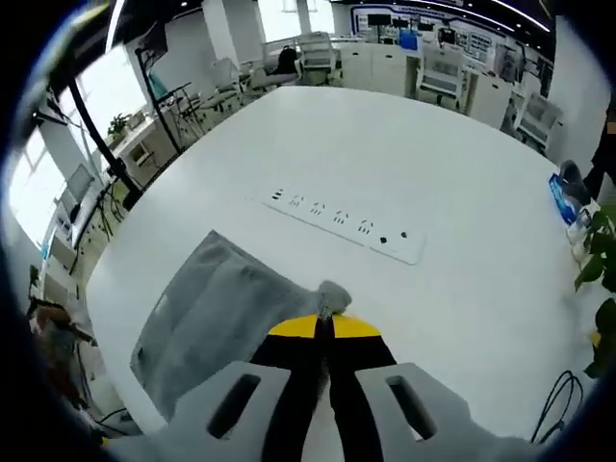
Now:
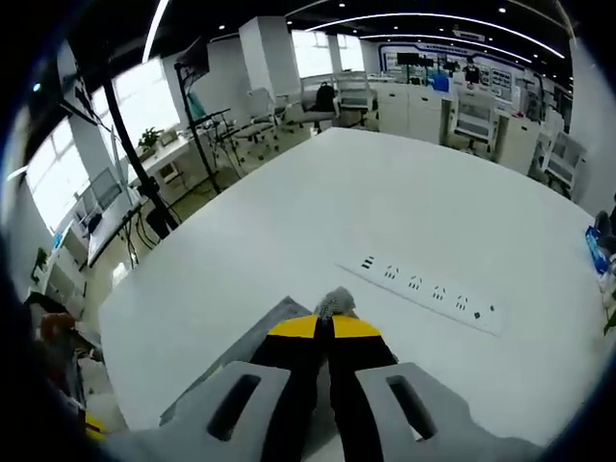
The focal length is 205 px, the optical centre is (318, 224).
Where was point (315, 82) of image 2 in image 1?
[279, 46]
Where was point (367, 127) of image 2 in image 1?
[330, 85]
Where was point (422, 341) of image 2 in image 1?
[319, 262]
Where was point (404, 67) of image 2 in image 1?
[375, 28]
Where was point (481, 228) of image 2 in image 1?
[405, 162]
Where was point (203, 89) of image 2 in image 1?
[164, 68]
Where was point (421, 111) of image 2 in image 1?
[385, 68]
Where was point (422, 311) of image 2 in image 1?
[321, 235]
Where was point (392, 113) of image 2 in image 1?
[355, 71]
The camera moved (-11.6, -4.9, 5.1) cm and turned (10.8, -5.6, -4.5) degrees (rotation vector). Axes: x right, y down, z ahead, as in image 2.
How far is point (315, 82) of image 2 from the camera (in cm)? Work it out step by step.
Same point in image 1: (279, 46)
Lens distortion: too large to triangulate
Depth ≈ 220.5 cm
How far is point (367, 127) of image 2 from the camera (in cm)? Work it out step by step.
Same point in image 1: (330, 85)
Lens distortion: too large to triangulate
Depth ≈ 275.7 cm
